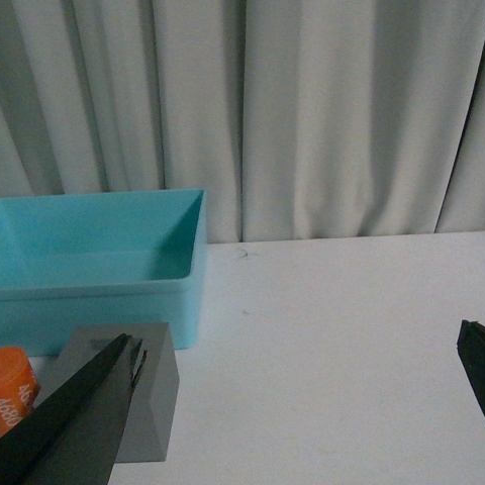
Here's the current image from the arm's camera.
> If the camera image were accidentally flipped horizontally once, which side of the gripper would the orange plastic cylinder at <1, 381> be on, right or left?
right
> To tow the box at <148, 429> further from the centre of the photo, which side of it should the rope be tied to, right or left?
left
